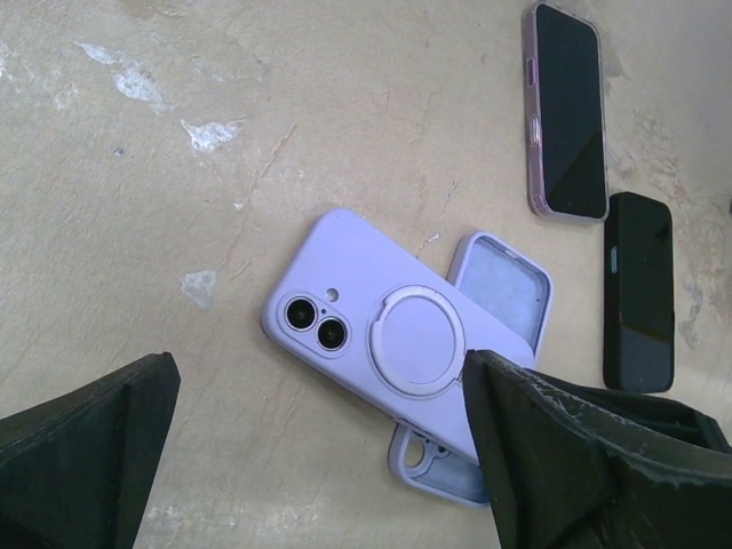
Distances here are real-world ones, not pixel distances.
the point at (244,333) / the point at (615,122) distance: 0.338 m
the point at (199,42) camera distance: 0.223 m
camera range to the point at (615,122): 0.394 m
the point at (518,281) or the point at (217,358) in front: The point at (217,358)
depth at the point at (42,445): 0.079 m
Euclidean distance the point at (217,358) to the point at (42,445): 0.140 m
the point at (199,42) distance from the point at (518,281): 0.227 m
